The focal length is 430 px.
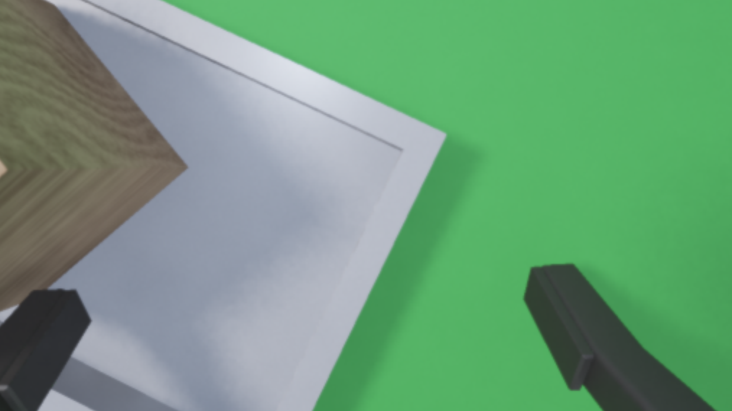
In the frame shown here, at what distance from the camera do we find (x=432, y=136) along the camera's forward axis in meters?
0.097

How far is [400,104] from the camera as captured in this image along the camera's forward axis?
0.112 meters

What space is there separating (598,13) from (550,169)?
4.1cm

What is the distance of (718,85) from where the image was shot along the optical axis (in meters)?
0.110

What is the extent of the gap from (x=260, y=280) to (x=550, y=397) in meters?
0.083

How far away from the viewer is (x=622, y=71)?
0.110 meters

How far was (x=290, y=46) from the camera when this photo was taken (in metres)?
0.112

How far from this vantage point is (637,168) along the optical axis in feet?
0.369

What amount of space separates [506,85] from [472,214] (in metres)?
0.034

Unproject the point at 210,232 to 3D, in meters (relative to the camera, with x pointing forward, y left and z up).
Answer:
(0.114, 0.042, -0.007)

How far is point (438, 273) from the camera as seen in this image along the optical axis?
0.116 m

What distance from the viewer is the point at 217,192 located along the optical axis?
0.370ft

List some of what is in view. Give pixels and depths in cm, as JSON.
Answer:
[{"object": "tray", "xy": [221, 231], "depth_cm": 11.4}]

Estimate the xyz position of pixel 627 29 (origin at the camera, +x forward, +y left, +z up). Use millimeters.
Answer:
(109, -66, 45)

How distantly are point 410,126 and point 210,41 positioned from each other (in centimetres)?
5.0
